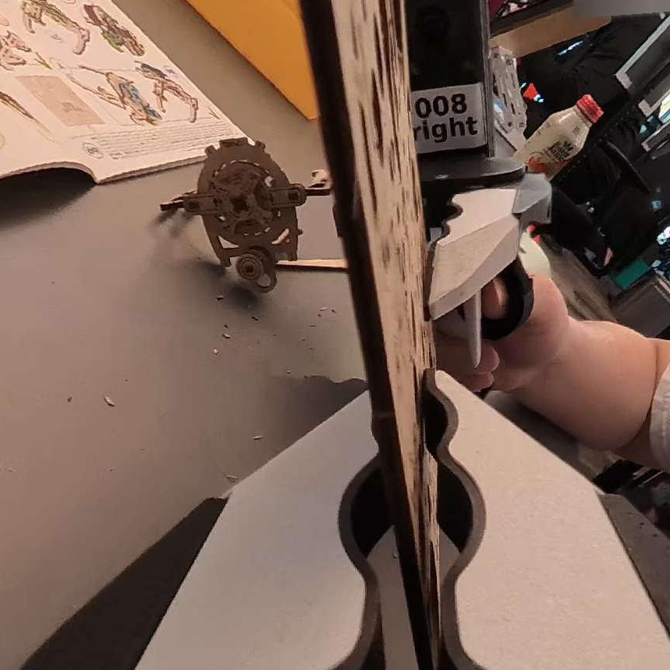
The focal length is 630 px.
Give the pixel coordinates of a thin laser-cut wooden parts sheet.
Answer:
(346,11)

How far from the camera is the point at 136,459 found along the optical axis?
21.2 centimetres

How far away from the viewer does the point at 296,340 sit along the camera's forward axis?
318mm

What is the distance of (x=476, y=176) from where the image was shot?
0.275 metres

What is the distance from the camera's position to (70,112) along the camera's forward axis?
323mm

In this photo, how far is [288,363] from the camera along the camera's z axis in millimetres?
300

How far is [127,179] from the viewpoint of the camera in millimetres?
321

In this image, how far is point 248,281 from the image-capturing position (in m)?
0.326

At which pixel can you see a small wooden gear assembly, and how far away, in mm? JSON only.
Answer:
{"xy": [245, 205], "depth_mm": 301}

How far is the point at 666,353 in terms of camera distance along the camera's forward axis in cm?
46.7
